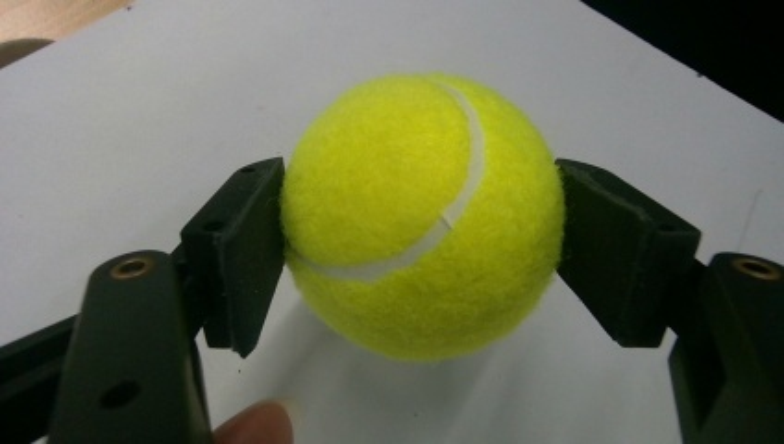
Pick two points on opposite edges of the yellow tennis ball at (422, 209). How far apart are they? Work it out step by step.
Actual size ≈ 5.3 cm
Opposite edges: (416, 75), (430, 360)
Size in the image = √((430 - 416)² + (360 - 75)²) = 285 px
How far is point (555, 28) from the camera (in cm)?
24.0
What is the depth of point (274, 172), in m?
0.09
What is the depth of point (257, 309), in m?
0.08
